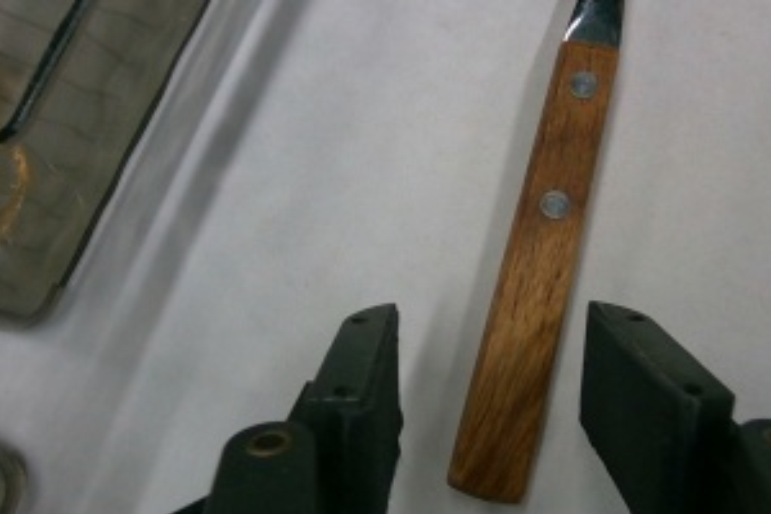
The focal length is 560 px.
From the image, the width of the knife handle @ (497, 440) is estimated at 1.4 cm.
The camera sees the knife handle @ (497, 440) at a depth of 11.1 cm.
